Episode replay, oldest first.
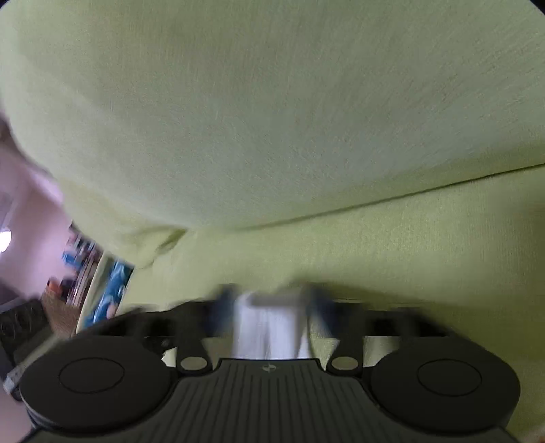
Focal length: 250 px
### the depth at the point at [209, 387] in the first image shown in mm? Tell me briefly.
Roughly 48 millimetres.

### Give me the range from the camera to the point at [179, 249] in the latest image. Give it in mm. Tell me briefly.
The point at [179, 249] in the latest image sits about 451 millimetres away.

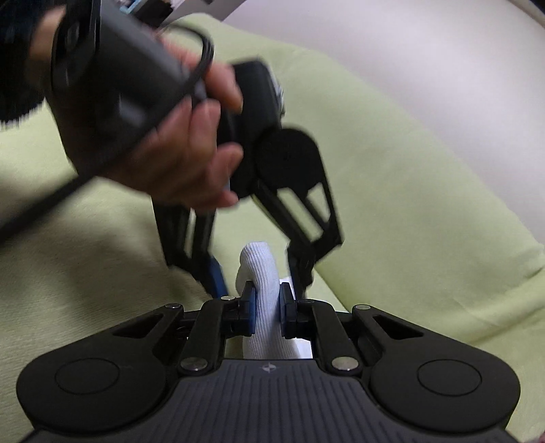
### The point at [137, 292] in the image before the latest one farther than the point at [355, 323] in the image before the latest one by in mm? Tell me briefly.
566 millimetres.

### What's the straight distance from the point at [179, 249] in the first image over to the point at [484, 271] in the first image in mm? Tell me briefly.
Roughly 453 millimetres.

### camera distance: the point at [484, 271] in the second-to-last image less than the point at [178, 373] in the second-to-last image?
no

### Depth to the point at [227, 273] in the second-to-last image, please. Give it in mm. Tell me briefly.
Roughly 271 millimetres from the viewpoint.

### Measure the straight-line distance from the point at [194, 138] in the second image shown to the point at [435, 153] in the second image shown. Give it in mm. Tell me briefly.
I get 513 millimetres.

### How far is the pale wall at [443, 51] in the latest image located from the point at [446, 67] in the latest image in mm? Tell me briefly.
I get 86 millimetres.

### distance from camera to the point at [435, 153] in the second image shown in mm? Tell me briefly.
Estimated at 444 millimetres.

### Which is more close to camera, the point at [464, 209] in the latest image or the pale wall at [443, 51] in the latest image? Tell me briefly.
Closer: the point at [464, 209] in the latest image

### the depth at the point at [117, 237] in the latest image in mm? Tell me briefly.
Somewhere near 229 millimetres.

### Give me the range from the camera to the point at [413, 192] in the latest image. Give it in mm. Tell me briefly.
Depth: 462 millimetres.

